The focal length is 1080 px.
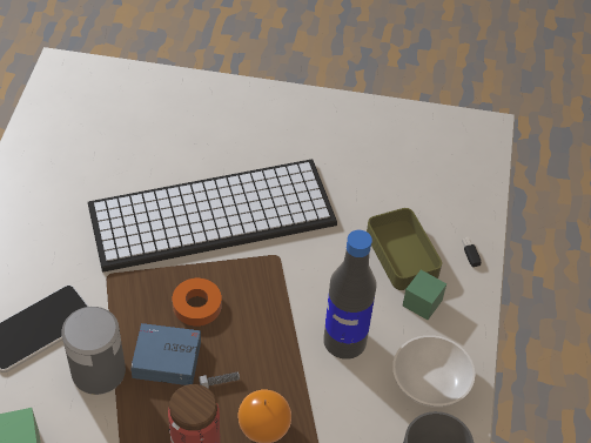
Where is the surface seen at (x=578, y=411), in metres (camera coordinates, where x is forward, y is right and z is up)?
(2.304, 0.589, -0.397)

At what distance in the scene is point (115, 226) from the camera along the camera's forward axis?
5.265 ft

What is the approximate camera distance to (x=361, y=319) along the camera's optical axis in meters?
1.426

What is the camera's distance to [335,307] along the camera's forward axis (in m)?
1.416

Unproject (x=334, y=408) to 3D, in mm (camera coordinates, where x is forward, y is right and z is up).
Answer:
(1450, 52, -249)

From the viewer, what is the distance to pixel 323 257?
63.20 inches

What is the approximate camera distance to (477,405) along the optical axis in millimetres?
1463

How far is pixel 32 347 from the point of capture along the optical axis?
4.849ft

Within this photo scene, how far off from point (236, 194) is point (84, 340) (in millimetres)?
389

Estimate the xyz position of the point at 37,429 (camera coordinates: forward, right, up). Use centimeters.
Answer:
(137.7, -33.3, -26.8)

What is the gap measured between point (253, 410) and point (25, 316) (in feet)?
1.213

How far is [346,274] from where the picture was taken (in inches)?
54.09

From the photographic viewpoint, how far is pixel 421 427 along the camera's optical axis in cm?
136.8

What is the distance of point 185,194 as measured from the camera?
1650 mm
